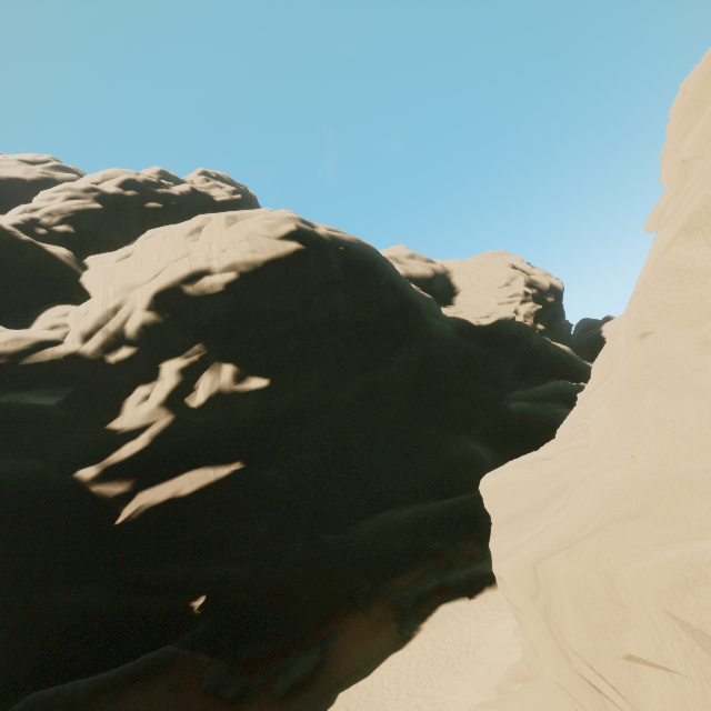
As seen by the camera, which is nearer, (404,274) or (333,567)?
(333,567)

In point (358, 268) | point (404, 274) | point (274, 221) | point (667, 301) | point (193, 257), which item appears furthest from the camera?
point (404, 274)

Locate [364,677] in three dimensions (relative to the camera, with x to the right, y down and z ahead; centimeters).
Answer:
(52, 1787, 1975)

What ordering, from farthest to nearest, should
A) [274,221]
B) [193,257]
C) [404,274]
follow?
[404,274] → [274,221] → [193,257]

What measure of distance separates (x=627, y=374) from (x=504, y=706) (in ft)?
36.3

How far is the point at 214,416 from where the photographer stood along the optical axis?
26.6m

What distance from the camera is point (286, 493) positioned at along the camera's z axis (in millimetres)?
26578

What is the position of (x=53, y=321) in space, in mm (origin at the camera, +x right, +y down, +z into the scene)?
(-24300, -2730, 28641)

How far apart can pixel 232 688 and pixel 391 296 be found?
35.2 meters

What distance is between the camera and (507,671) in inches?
571

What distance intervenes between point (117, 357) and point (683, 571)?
31.2m

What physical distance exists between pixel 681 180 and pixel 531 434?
93.0 ft

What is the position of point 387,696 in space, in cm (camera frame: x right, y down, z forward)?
(155, 1663, 1736)

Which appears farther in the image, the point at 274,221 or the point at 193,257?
the point at 274,221

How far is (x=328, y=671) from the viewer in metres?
20.9

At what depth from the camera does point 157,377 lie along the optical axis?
26.6 meters

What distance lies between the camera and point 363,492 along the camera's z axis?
2700 centimetres

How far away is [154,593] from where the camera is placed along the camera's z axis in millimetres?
18953

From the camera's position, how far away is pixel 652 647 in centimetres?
474

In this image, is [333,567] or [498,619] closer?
[498,619]

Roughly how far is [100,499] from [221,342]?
40.8 feet

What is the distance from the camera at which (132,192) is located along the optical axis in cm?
4712

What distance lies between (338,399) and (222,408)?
997 cm
